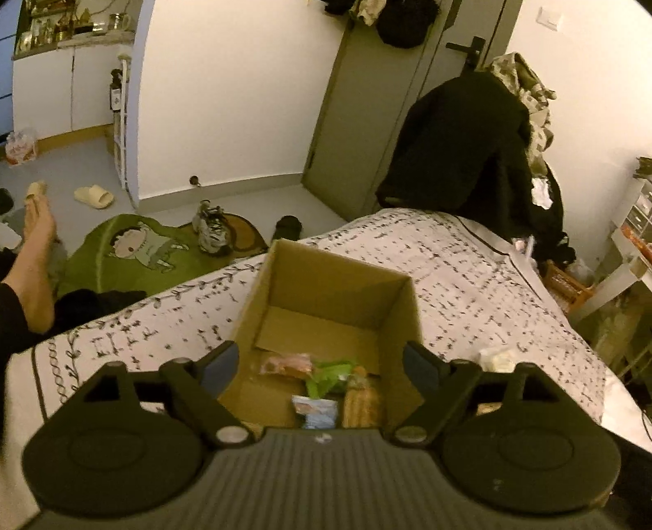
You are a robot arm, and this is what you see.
camera to point (238, 393) distance pls
(in millimeters) Roughly is fine. Number only. 256
is point (262, 13) more distant from the lens than point (511, 215) Yes.
What depth does the camera see point (553, 233) at? (in millimeters) Roughly is fine. Number only. 653
i need the depth for point (121, 107)
(in millimeters) Roughly is fine. Number only. 1003
